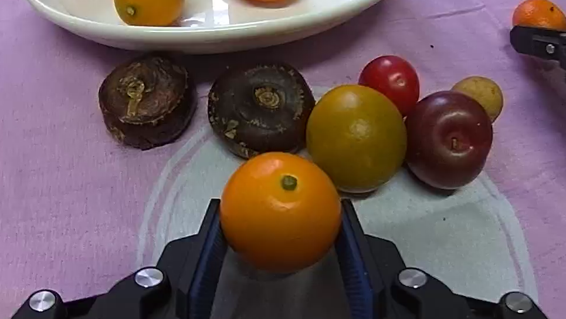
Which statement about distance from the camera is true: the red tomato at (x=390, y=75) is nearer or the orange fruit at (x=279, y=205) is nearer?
the orange fruit is nearer
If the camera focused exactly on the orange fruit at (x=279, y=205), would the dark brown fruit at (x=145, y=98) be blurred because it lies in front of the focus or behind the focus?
behind the focus
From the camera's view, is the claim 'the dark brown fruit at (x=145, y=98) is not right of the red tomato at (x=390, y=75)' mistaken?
no
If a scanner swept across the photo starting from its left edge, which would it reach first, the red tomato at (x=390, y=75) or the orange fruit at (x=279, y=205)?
the orange fruit
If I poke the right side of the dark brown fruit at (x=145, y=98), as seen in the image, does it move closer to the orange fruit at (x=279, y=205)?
no
